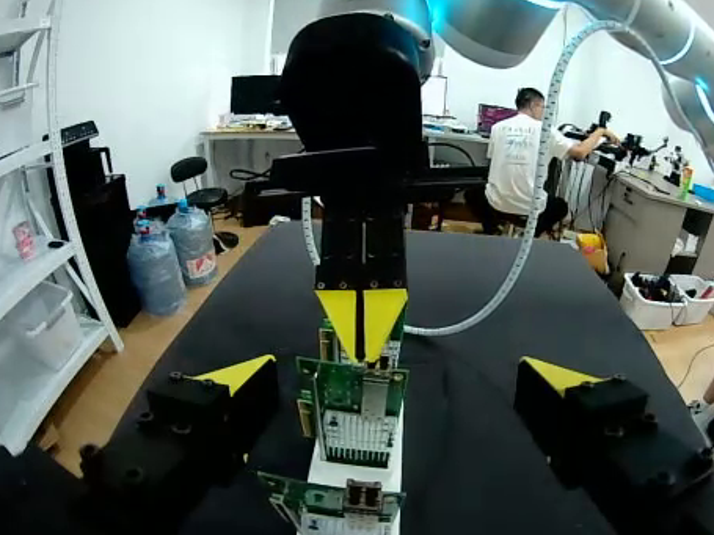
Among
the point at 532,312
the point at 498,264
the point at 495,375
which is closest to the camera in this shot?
the point at 495,375

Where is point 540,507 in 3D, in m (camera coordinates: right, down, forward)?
(0.151, 0.219, 0.200)

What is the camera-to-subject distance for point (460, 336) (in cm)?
41.2

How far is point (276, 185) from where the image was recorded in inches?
7.56

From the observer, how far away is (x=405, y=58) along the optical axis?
0.379 ft

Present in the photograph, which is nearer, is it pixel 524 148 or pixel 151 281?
pixel 151 281

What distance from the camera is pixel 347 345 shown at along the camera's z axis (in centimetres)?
15.8

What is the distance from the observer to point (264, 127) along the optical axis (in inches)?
94.61

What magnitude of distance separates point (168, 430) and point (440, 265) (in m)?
0.544

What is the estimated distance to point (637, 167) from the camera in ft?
6.352

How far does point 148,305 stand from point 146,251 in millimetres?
301

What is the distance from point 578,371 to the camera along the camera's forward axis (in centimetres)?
33.5

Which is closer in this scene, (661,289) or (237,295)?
(237,295)

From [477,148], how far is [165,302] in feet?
8.288

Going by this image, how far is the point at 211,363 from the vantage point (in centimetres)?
36.4

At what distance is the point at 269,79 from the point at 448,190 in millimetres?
2941

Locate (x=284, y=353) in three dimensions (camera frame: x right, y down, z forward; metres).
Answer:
(-0.089, 0.105, 0.387)

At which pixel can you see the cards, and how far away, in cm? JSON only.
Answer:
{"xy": [355, 416], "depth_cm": 20.1}
